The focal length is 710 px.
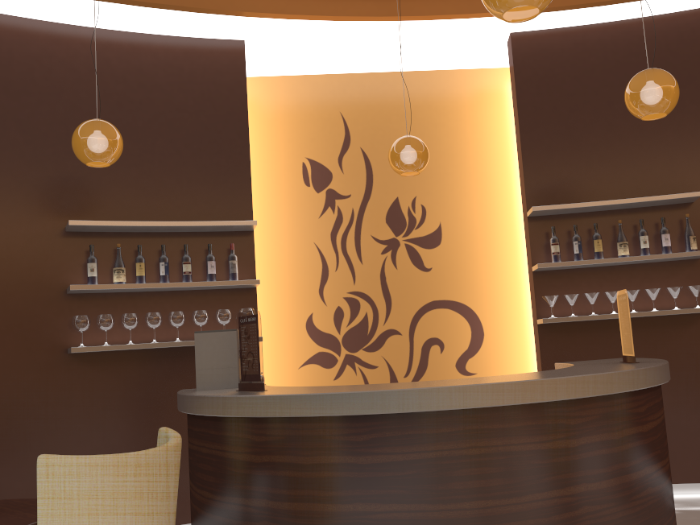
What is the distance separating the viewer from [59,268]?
5082 millimetres

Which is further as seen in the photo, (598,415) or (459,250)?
(459,250)

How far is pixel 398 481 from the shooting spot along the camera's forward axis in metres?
3.05

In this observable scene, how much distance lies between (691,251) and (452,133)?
235 cm

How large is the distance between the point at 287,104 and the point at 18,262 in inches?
108

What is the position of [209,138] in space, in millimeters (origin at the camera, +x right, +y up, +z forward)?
(-1094, 972, 5605)

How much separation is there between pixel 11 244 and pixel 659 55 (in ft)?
16.8

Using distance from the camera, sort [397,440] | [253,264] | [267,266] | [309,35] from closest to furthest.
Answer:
[397,440] → [253,264] → [309,35] → [267,266]

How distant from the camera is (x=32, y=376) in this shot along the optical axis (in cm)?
491

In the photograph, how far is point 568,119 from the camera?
5793 millimetres

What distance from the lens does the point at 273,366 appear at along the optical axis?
20.5ft

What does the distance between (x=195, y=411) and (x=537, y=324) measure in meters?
3.03

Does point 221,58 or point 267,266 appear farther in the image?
point 267,266

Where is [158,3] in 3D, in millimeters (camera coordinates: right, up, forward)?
(-1391, 1880, 5219)

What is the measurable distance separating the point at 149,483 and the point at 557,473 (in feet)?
5.67

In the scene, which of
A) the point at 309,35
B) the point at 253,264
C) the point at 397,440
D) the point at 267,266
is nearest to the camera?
the point at 397,440

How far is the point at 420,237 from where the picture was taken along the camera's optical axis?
6.45m

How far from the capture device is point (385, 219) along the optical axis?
21.2ft

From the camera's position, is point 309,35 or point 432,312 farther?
point 432,312

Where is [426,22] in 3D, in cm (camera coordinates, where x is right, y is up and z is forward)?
(62, 196, 582)

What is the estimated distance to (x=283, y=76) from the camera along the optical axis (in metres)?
6.57

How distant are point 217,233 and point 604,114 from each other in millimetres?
3241

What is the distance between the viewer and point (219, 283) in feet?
17.2
